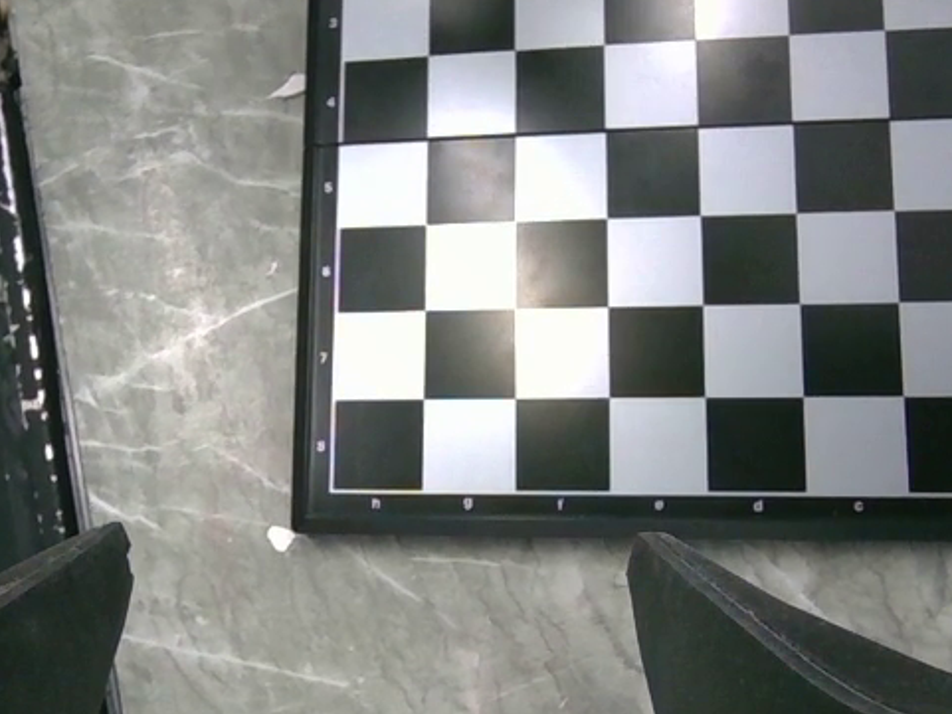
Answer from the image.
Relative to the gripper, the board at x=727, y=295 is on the right.
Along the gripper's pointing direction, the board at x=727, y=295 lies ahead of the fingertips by 143 mm.
